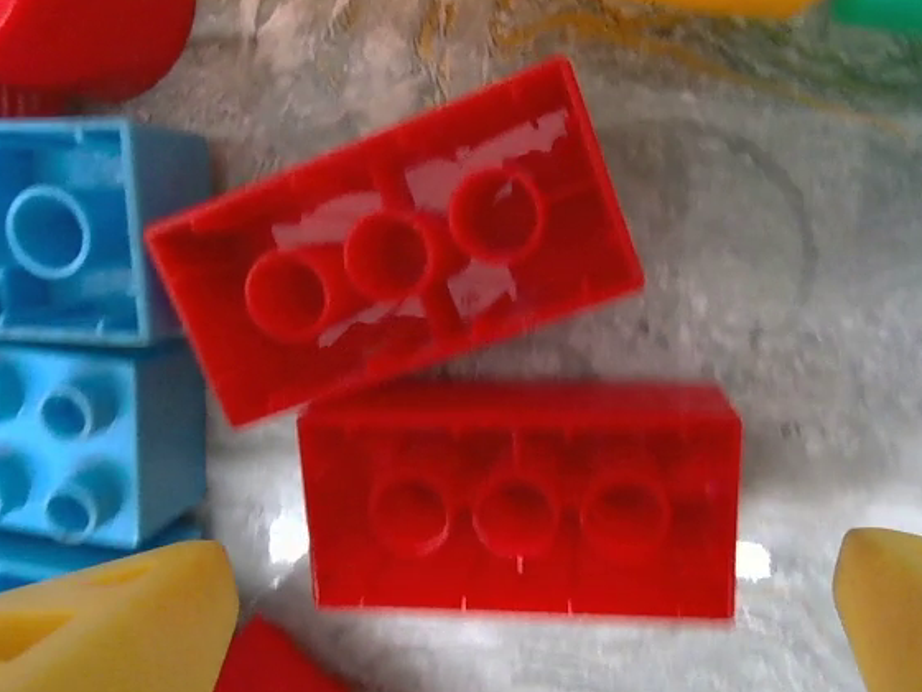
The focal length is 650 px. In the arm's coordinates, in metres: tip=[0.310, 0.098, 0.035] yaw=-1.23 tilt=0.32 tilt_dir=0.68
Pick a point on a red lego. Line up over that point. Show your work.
Red lego: pixel (567, 498)
Spot straight below the gripper: (536, 556)
Error right in the image: about 0.004 m
Error up in the image: about 0.008 m
Image right, in the arm's axes = (cos(yaw), sin(yaw)) = (cos(-1.23), sin(-1.23)) = (0.334, -0.942)
Image up, in the arm's axes = (-sin(yaw), cos(yaw)) = (0.942, 0.334)
Move = error right * image right + error up * image up = 0.004 * (0.334, -0.942) + 0.008 * (0.942, 0.334) = (0.009, -0.001) m
New position = tip + move = (0.310, 0.098) + (0.009, -0.001) = (0.319, 0.097) m
Distance to move = sqrt(0.009^2 + (-0.001)^2) = 0.009 m
Already lined up (within 0.02 m)? 0.009 < 0.02, so yes
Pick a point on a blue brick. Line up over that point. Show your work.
Blue brick: pixel (84, 182)
Spot straight below the gripper: (536, 556)
Error right in the image: about -0.071 m
Error up in the image: about 0.057 m
Image right, in the arm's axes = (cos(yaw), sin(yaw)) = (cos(-1.23), sin(-1.23)) = (0.334, -0.942)
Image up, in the arm's axes = (-sin(yaw), cos(yaw)) = (0.942, 0.334)
Move = error right * image right + error up * image up = -0.071 * (0.334, -0.942) + 0.057 * (0.942, 0.334) = (0.030, 0.086) m
New position = tip + move = (0.310, 0.098) + (0.030, 0.086) = (0.340, 0.184) m
Distance to move = sqrt(0.030^2 + 0.086^2) = 0.091 m
Already lined up (within 0.02 m)? 0.091 >= 0.02, so no
